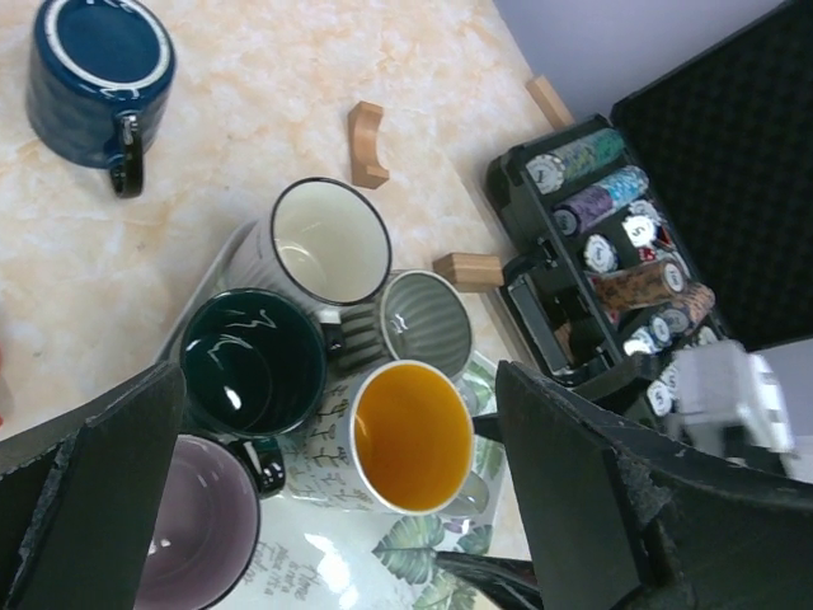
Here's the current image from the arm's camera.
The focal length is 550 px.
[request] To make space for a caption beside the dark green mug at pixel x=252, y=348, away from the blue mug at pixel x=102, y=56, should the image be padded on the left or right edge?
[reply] right
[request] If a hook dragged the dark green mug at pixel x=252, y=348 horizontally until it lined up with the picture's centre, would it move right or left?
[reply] right
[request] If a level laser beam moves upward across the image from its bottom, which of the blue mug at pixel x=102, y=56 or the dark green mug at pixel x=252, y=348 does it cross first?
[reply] the dark green mug
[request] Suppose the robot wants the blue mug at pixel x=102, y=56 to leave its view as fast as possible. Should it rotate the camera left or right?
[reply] right
